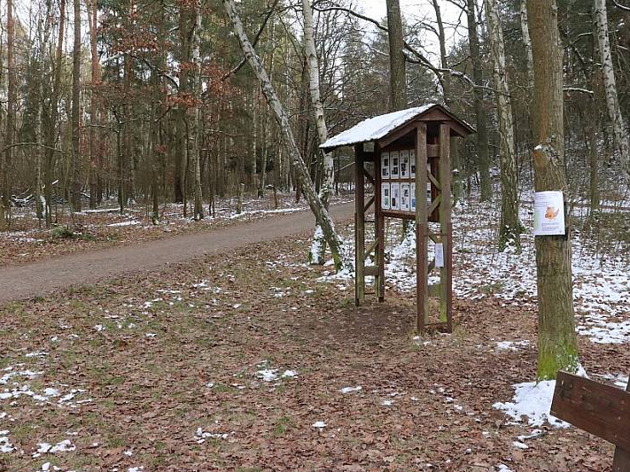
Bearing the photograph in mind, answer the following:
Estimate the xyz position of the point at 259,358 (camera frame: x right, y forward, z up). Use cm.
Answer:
(-68, 651, -148)

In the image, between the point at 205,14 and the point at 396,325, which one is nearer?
the point at 396,325

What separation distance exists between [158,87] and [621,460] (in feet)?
69.6

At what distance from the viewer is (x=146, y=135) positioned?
37366 mm

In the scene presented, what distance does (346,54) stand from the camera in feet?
79.6

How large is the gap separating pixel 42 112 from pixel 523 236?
54.7 feet

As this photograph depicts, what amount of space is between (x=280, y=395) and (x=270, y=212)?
21000 mm

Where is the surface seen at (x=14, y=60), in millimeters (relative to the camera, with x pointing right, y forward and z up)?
(-12859, 23269, 7516)

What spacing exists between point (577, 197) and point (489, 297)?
22.6 ft

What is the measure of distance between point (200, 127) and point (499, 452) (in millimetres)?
20950

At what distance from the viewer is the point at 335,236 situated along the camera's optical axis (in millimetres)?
10891

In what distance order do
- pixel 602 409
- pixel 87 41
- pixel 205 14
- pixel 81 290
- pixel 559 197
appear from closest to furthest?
1. pixel 602 409
2. pixel 559 197
3. pixel 81 290
4. pixel 205 14
5. pixel 87 41

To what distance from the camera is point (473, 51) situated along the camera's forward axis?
1975cm

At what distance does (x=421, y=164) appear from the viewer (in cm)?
684

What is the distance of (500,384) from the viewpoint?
5.12 metres

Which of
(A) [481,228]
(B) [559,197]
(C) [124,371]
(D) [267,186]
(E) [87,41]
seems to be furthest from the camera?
(D) [267,186]

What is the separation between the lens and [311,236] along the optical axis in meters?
17.2

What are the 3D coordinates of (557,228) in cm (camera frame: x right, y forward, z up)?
(203, 441, 6)

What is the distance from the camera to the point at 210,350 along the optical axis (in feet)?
22.5

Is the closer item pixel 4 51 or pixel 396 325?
pixel 396 325

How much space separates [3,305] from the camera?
848cm

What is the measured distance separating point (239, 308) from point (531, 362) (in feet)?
15.9

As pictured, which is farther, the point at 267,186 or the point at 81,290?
the point at 267,186
